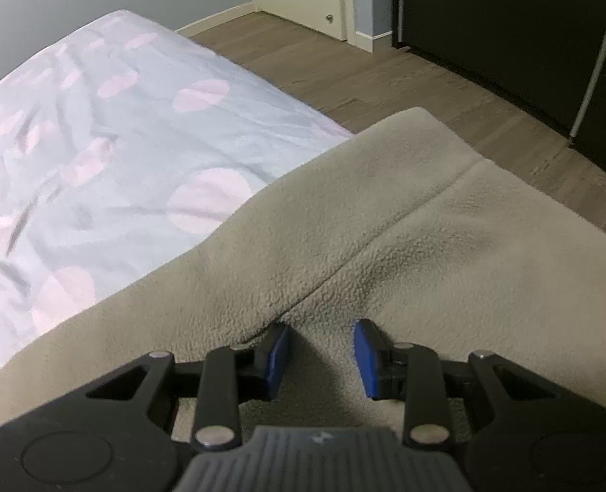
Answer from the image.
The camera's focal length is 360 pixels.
Taking 130 cm as the threshold, is the dark wardrobe near 525,13 beyond it from the camera?
no
Guess how far the wooden floor near 379,66 is from the lens.
121.9 cm
Looking at this photo, what's the depth of the surface at 596,217?
76.6 cm
Identify whichever of the surface at 94,9 and the surface at 500,77 lies farther from the camera.
the surface at 94,9
